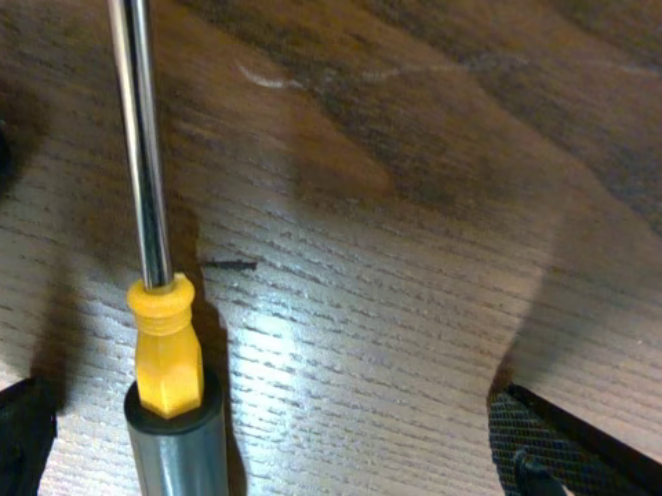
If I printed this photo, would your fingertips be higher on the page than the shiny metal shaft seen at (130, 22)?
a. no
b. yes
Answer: a
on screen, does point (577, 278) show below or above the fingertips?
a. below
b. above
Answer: b
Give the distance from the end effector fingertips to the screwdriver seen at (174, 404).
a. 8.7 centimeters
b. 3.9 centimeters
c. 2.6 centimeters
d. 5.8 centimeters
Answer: c
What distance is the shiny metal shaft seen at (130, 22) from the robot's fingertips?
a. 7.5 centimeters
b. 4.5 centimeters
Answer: a
